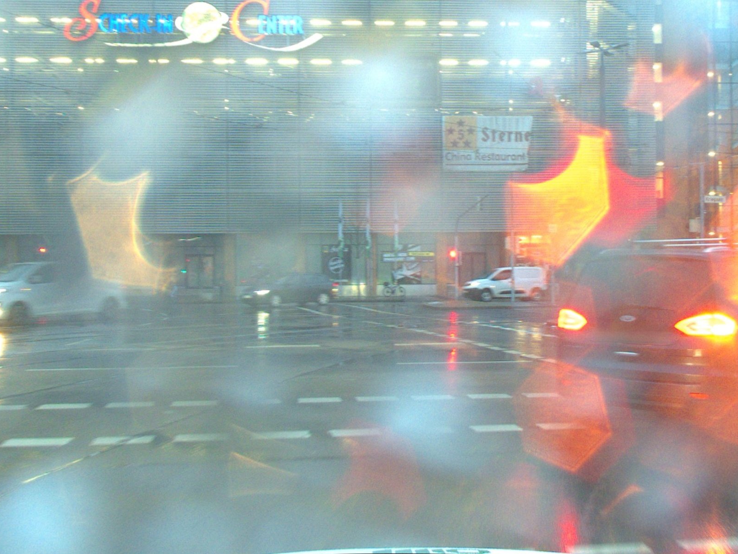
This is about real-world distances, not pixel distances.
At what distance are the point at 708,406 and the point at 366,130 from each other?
169ft

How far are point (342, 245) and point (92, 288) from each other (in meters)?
30.8

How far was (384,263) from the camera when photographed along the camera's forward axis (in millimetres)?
56916

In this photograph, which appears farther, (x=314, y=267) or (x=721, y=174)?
(x=314, y=267)

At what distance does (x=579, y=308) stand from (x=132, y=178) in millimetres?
53488

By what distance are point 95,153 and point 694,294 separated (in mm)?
55431

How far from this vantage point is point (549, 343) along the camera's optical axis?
703cm

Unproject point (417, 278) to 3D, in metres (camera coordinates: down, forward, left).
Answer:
(0.08, 56.91, -3.72)

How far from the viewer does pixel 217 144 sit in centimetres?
5619

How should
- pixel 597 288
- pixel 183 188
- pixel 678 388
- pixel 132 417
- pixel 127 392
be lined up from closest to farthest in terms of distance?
1. pixel 678 388
2. pixel 597 288
3. pixel 132 417
4. pixel 127 392
5. pixel 183 188

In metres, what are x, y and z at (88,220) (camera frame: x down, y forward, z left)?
(-4.00, 56.18, 20.90)

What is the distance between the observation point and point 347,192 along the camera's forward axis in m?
56.1

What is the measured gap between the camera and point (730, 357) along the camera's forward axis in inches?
246

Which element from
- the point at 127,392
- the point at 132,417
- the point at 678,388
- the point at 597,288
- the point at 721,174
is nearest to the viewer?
the point at 678,388

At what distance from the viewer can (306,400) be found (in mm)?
8600

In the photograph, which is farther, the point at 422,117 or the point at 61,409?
the point at 422,117

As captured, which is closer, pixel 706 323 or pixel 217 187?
pixel 706 323

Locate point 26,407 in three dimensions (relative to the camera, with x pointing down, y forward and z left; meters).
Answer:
(1.35, 8.17, 3.70)

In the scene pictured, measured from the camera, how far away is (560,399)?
692 centimetres

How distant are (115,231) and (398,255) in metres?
21.2

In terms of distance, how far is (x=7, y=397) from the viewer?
9.02m

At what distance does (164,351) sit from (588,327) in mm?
9387

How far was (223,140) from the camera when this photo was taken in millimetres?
56125
